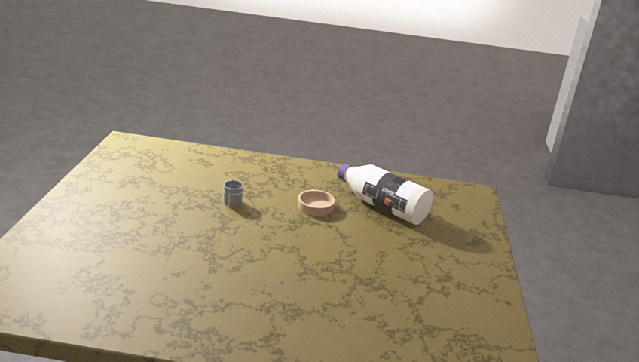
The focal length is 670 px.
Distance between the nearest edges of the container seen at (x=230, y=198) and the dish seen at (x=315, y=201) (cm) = 9.5
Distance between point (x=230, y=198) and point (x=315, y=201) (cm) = 14.8
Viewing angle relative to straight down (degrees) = 63
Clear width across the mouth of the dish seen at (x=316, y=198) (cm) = 5.7
